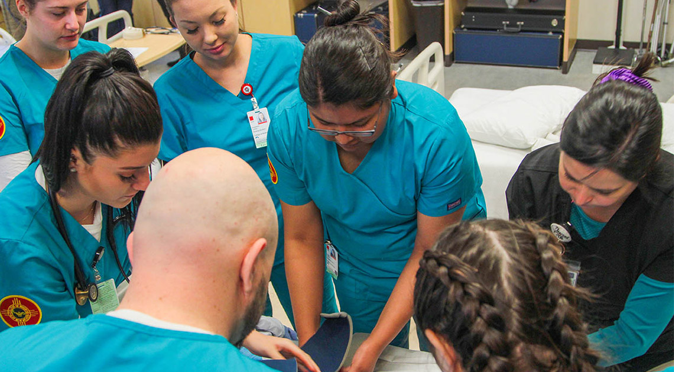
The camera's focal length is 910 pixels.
farther target (the purple hair tie, point (175, 224)): The purple hair tie
distance from the teal scrub top at pixel (225, 109) to the purple hair tie at pixel (626, 77): 0.90 m
the id badge at pixel (259, 125) depth estimate: 2.12 m
the eyeglasses depth: 1.69 m
viewer distance to the teal scrub top at pixel (225, 109): 2.12 m
